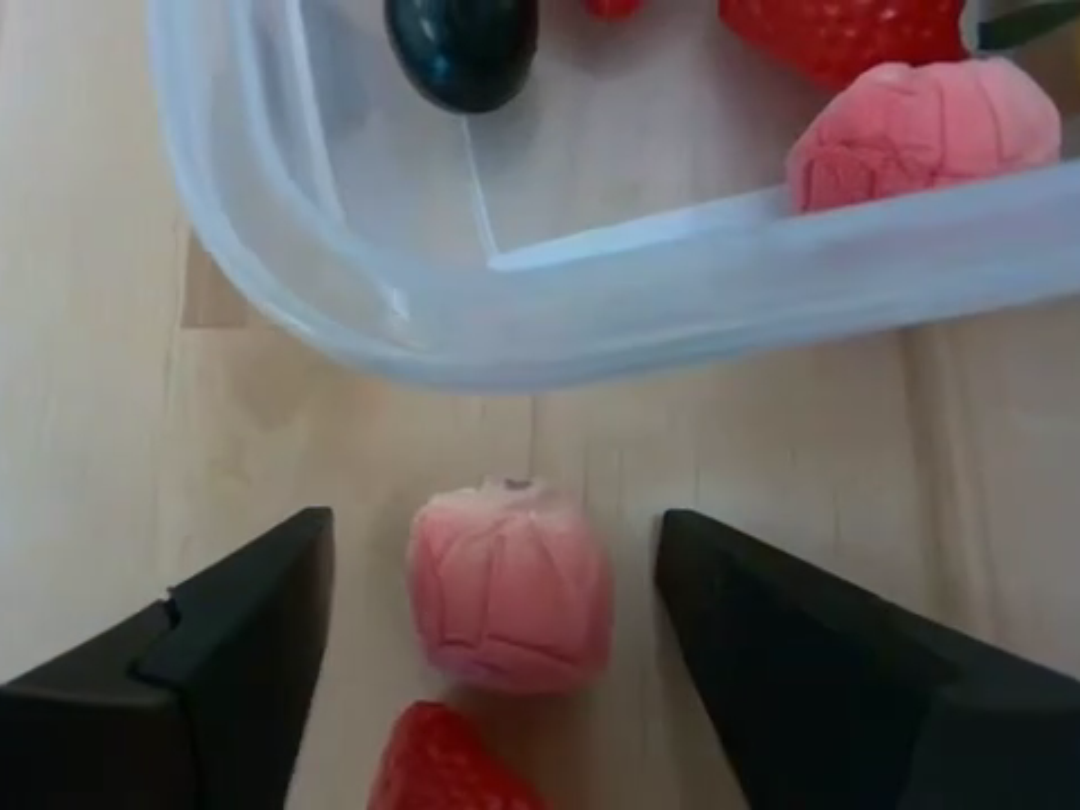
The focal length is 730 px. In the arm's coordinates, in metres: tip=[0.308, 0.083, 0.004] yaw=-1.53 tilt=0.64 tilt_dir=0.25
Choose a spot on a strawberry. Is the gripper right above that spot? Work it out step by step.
Strawberry: at (439, 761)
Going straight down, the gripper lands at: (501, 539)
Offset right in the image ~ -0.009 m
Offset up in the image ~ -0.031 m
Image right, in the arm's axes = (cos(yaw), sin(yaw)) = (cos(-1.53), sin(-1.53)) = (0.041, -0.999)
Image up, in the arm's axes = (-sin(yaw), cos(yaw)) = (0.999, 0.041)
Move = offset right * image right + offset up * image up = -0.009 * (0.041, -0.999) + (-0.031) * (0.999, 0.041) = (-0.031, 0.008) m
New position = tip + move = (0.308, 0.083) + (-0.031, 0.008) = (0.277, 0.091) m
Distance to move = sqrt((-0.031)**2 + 0.008**2) = 0.032 m
Lined up (within 0.02 m)? 0.032 >= 0.02, so no
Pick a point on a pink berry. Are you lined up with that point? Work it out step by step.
Pink berry: at (511, 588)
Going straight down, the gripper lands at: (501, 539)
Offset right in the image ~ 0.002 m
Offset up in the image ~ -0.008 m
Image right, in the arm's axes = (cos(yaw), sin(yaw)) = (cos(-1.53), sin(-1.53)) = (0.041, -0.999)
Image up, in the arm's axes = (-sin(yaw), cos(yaw)) = (0.999, 0.041)
Move = offset right * image right + offset up * image up = 0.002 * (0.041, -0.999) + (-0.008) * (0.999, 0.041) = (-0.008, -0.002) m
New position = tip + move = (0.308, 0.083) + (-0.008, -0.002) = (0.300, 0.081) m
Distance to move = sqrt((-0.008)**2 + (-0.002)**2) = 0.008 m
Lined up (within 0.02 m)? 0.008 < 0.02, so yes
